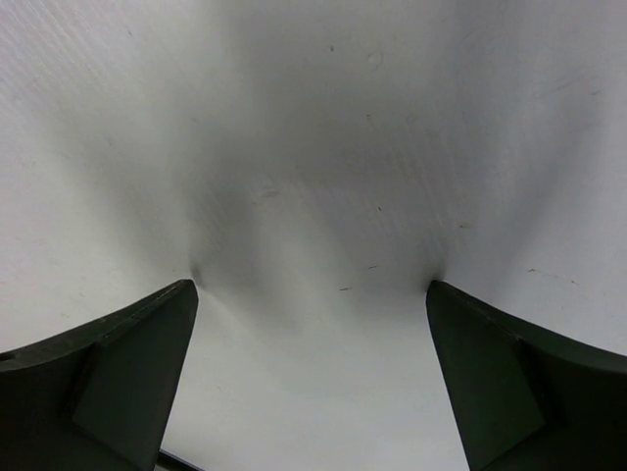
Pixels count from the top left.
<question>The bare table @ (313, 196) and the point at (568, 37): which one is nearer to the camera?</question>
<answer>The point at (568, 37).</answer>
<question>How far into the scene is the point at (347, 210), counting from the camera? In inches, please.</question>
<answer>4.8in.</answer>
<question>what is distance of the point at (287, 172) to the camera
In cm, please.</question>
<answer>11.4cm.</answer>
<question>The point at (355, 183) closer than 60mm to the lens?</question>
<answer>No.</answer>
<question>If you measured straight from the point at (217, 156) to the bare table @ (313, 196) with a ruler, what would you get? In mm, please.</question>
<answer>31mm.</answer>
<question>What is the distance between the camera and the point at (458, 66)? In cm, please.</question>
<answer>8.9cm.</answer>
